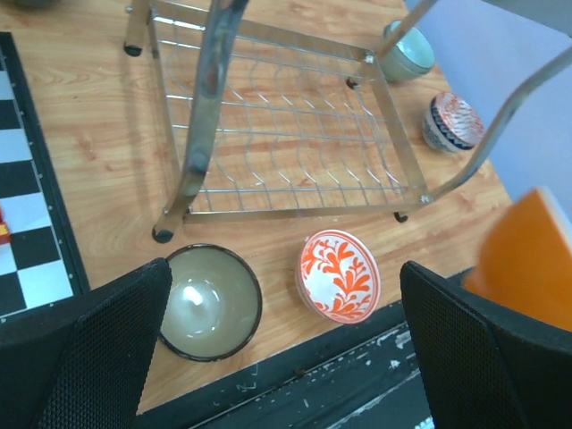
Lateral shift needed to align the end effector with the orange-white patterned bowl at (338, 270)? right: 6.6cm
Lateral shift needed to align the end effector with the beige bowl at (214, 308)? left: 7.8cm
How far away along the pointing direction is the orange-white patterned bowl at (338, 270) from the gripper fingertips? around 19.1cm
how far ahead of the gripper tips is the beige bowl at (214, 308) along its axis around 10.9cm
